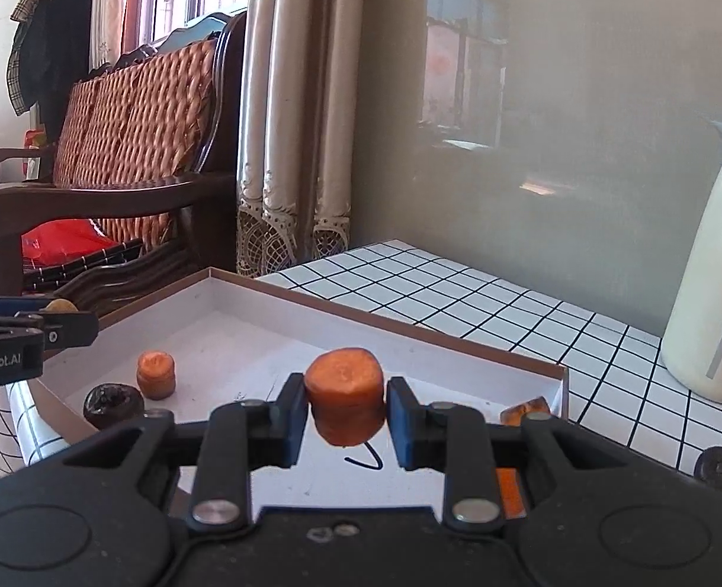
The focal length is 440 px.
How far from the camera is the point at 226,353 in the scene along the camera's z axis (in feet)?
1.171

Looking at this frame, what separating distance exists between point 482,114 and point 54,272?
2.597 feet

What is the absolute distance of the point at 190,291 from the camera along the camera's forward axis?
388 millimetres

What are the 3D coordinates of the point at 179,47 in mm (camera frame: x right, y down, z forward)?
(-450, -613, 910)

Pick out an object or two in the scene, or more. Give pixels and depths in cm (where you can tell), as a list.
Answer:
- dark round fruit (719, 468)
- orange carrot chunk (347, 394): 13.1 cm
- tray (417, 353): 34.0 cm

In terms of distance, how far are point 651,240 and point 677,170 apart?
92mm

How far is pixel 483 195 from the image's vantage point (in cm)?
59.7

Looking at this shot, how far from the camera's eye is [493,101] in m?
0.549

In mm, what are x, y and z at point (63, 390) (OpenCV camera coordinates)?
(-220, 73, 269)

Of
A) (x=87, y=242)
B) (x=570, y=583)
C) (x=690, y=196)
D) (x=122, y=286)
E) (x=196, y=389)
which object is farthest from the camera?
(x=87, y=242)

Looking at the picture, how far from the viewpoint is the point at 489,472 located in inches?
2.72

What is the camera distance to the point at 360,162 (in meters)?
0.730

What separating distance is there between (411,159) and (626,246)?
1.143 ft

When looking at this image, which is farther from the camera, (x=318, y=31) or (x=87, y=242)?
(x=87, y=242)

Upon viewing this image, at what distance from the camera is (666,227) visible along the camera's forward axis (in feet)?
1.423

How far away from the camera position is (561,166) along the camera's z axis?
0.509m

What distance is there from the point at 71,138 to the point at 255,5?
4.620ft

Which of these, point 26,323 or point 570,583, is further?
point 26,323
